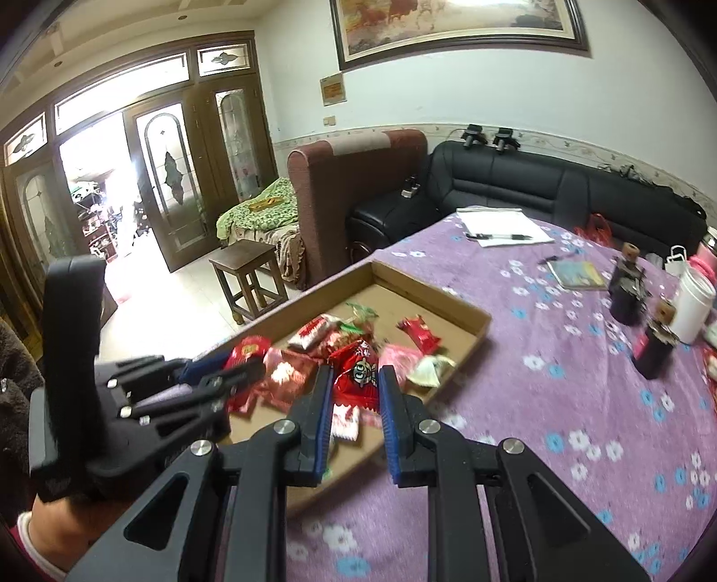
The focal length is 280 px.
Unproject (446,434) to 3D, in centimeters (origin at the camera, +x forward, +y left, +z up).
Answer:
(7.4, -2.7, -4.0)

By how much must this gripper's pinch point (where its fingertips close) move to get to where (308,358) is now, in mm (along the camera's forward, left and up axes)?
(164, 53, -26)

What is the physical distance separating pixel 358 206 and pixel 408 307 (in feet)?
3.892

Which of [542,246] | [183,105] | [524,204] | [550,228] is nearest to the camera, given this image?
[542,246]

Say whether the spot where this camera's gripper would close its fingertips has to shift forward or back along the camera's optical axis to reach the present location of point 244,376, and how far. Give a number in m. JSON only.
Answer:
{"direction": "forward", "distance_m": 0.040}

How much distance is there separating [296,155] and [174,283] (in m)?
1.967

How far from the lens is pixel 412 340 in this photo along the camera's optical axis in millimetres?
320

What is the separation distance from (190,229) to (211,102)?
4.826 feet

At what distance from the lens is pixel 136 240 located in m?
3.304

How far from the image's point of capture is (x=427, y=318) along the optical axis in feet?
1.143

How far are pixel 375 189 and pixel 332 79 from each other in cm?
141.4

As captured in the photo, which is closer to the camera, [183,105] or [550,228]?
[550,228]

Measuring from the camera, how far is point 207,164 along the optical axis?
2.414m

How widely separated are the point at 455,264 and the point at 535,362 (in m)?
0.229

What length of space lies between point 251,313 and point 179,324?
0.844m

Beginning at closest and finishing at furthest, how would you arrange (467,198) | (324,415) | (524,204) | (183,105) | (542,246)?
1. (324,415)
2. (542,246)
3. (524,204)
4. (467,198)
5. (183,105)

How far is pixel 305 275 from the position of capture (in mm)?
1672

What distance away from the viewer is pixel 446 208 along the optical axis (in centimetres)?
146.8

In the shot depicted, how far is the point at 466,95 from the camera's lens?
1270 mm

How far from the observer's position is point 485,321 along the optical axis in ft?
0.961

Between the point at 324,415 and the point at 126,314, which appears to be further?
the point at 126,314

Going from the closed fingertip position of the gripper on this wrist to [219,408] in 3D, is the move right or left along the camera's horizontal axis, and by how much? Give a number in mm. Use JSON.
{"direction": "left", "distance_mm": 72}

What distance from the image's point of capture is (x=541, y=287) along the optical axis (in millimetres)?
375

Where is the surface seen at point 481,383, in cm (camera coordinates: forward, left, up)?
(26.1, -13.1, -8.7)

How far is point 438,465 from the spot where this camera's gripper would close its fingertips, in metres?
0.071

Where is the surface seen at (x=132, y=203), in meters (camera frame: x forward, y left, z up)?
(3.109, 3.590, 1.564)

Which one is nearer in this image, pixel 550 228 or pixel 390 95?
pixel 550 228
